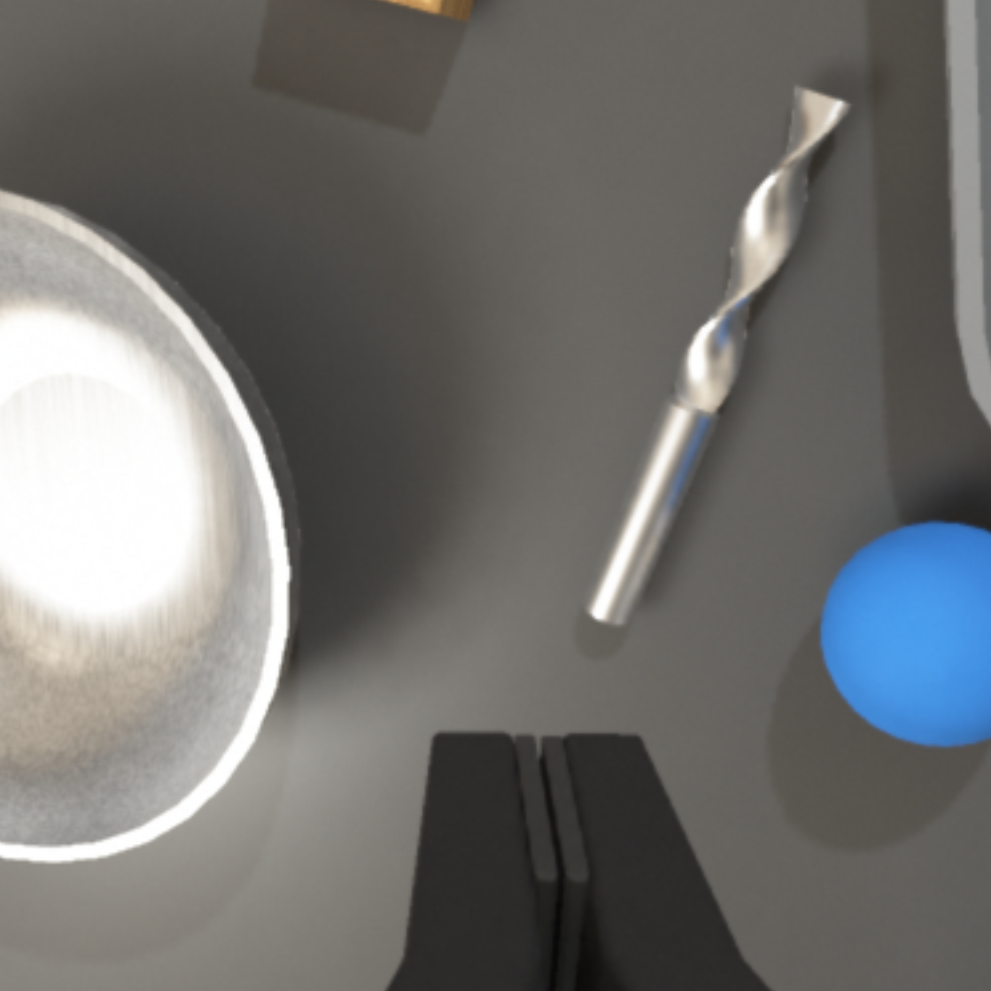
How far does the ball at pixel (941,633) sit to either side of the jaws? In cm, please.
Best guess: 8.7 cm to the right.

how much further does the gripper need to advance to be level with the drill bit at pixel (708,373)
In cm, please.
That'd be 18.7 cm.

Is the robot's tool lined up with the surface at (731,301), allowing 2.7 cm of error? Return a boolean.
false

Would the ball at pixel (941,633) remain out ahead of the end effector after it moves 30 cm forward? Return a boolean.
false

